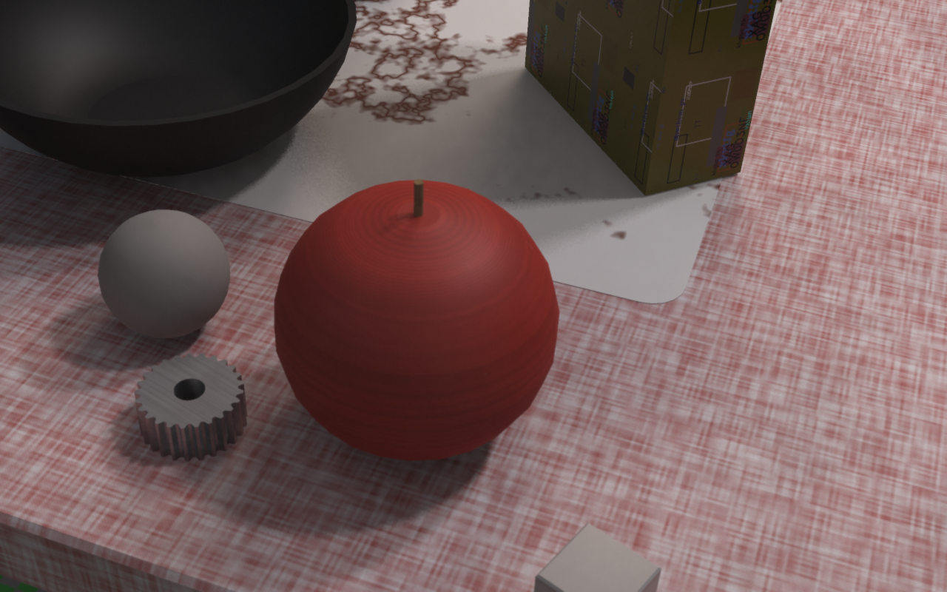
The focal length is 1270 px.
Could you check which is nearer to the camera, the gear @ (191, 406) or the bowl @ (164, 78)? The gear.
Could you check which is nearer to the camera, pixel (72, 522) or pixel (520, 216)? Pixel (72, 522).
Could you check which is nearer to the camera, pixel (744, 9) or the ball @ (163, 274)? The ball @ (163, 274).
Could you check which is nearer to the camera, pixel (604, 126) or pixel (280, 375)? Pixel (280, 375).
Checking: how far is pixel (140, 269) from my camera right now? 37.3 centimetres.
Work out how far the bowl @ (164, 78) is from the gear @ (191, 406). 19.9 centimetres.
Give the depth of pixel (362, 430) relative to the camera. 33.1 centimetres.
